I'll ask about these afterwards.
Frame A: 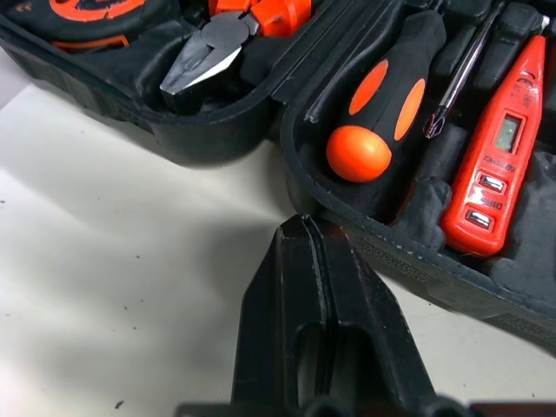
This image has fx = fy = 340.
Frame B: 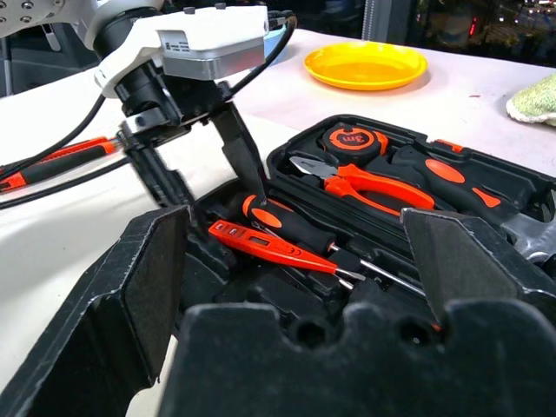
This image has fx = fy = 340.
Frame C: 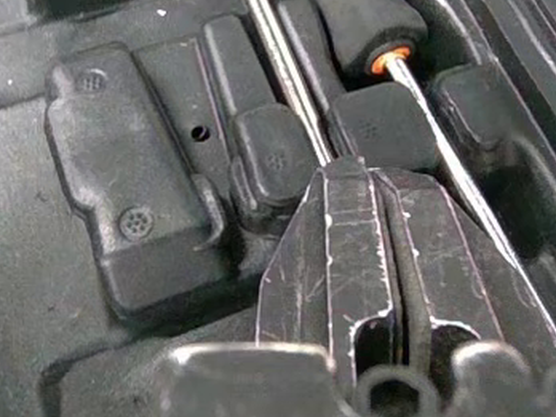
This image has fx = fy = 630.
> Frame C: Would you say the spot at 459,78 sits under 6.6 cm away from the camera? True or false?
false
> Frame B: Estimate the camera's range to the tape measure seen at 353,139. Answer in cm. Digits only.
32.9
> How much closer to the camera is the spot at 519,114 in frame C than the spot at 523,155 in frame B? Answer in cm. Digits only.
21.6
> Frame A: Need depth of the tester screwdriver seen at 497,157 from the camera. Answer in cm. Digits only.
10.5
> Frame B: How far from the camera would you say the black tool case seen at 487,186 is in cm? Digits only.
26.4
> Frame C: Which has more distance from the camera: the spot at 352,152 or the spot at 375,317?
spot at 352,152
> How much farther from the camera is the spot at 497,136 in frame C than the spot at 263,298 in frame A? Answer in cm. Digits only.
4.6
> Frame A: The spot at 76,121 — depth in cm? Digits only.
13.0
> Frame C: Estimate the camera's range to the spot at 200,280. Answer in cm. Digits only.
10.4
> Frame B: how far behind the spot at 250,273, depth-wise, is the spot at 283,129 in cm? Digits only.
16.6
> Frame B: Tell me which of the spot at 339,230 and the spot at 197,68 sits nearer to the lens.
spot at 197,68
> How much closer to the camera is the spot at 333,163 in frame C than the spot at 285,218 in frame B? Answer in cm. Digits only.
16.7
